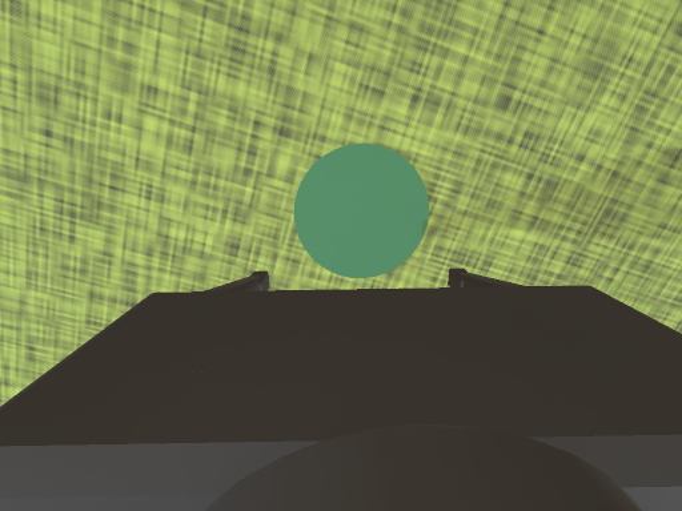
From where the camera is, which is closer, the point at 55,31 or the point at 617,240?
the point at 55,31

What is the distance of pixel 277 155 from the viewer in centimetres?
21.3

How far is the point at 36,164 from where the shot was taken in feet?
0.693

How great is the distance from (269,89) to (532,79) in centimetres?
17.6

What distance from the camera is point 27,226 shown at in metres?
0.224

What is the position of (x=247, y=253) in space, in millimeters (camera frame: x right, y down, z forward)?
(-73, -2, 234)

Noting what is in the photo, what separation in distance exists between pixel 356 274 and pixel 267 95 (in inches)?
5.57

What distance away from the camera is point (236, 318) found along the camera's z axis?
0.080m

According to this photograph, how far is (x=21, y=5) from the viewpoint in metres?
0.184

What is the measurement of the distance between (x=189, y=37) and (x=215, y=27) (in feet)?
0.058

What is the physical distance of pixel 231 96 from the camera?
0.662 ft

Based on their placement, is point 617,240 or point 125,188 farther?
point 617,240

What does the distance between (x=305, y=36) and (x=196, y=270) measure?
0.599 ft

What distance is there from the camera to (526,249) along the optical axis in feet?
0.783

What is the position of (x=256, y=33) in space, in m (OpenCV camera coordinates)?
(-0.054, -0.141, 0.192)

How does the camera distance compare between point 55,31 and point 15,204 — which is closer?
point 55,31

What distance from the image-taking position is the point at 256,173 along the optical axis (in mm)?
217
